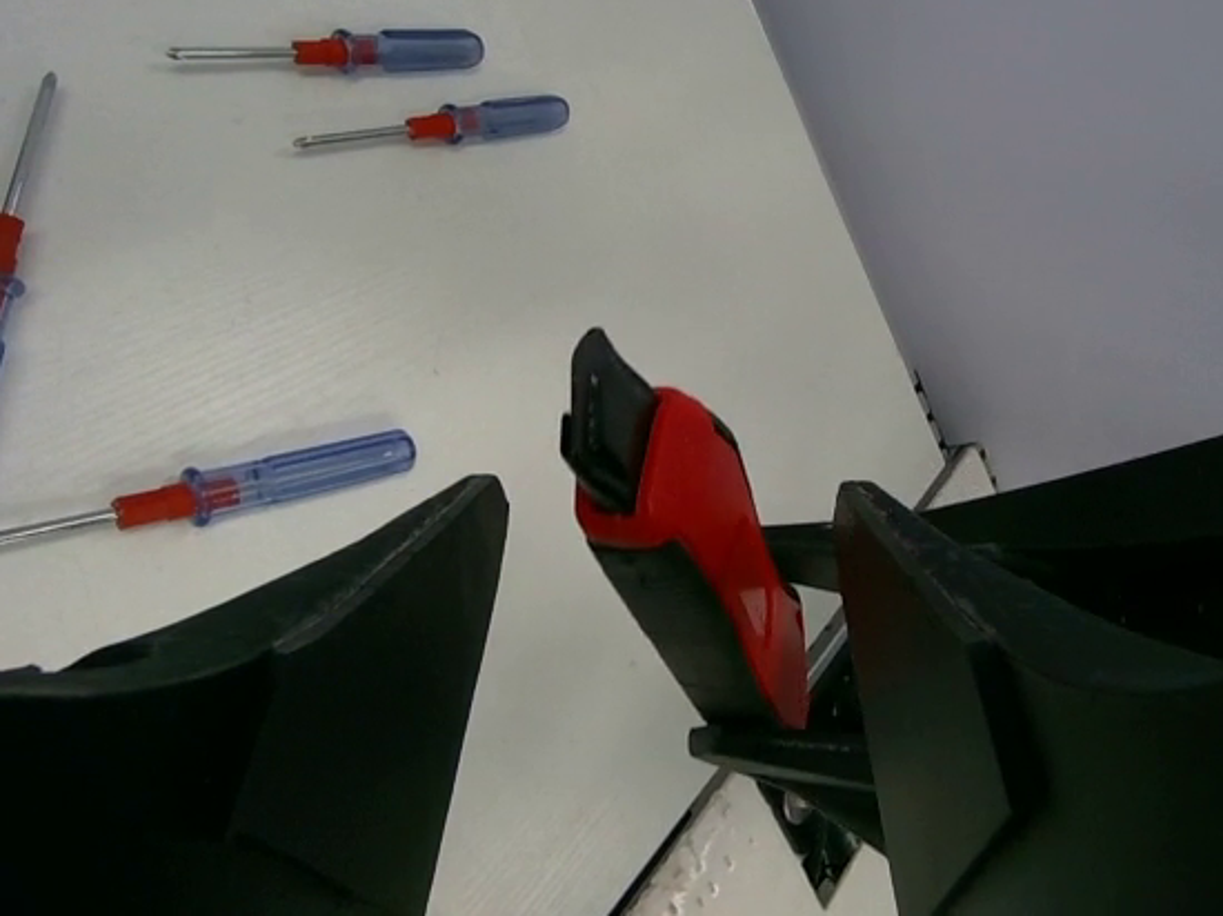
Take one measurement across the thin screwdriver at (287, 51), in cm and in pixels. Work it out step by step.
True size ≈ 15.2 cm
Opposite edges: (167, 51), (483, 51)
Size in pixels = 483 − 167 = 316 px
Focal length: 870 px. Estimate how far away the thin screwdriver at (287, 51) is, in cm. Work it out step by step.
Depth = focal length × true size ÷ size in pixels = 870 × 15.2 ÷ 316 = 41.8 cm
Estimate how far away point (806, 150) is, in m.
0.681
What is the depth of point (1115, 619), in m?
0.189
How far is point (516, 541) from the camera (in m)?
0.446
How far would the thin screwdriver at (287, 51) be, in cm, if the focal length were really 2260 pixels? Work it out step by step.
Depth = focal length × true size ÷ size in pixels = 2260 × 15.2 ÷ 316 = 108.7 cm
